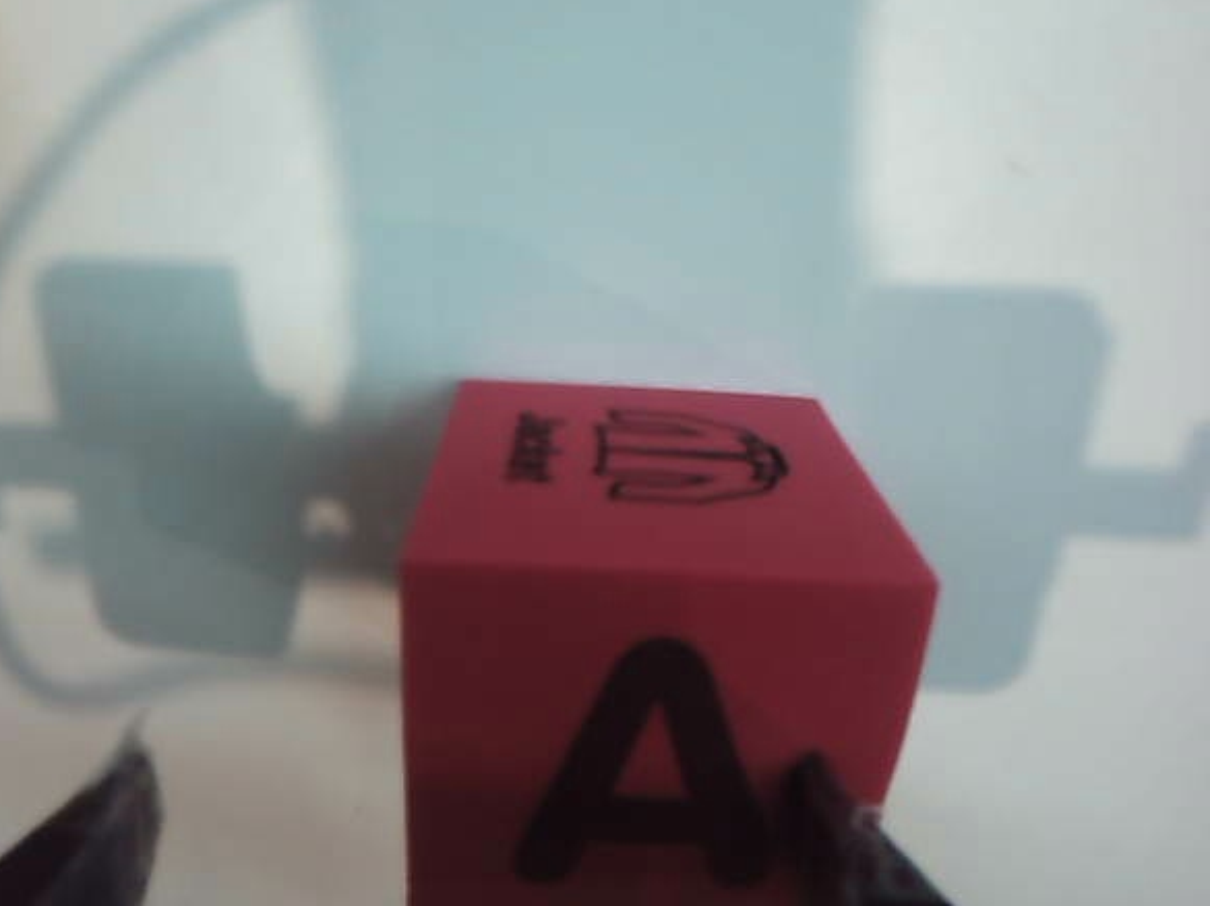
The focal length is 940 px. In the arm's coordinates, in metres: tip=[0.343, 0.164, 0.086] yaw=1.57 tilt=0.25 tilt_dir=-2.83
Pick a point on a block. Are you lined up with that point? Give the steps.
Block: at (662, 638)
Going straight down, the gripper lands at: (474, 764)
Offset right in the image ≈ 0.018 m
Offset up in the image ≈ 0.016 m
Image right, in the arm's axes = (cos(yaw), sin(yaw)) = (cos(1.57), sin(1.57)) = (0.001, 1.000)
Image up, in the arm's axes = (-sin(yaw), cos(yaw)) = (-1.000, 0.001)
Move = offset right · image right + offset up · image up = 0.018 · (0.001, 1.000) + 0.016 · (-1.000, 0.001) = (-0.016, 0.018) m
Goal = tip + move = (0.343, 0.164) + (-0.016, 0.018) = (0.327, 0.182) m
Length of the move = √((-0.016)² + 0.018²) = 0.024 m
Lined up (within 0.02 m)? 0.024 ≥ 0.02, so no
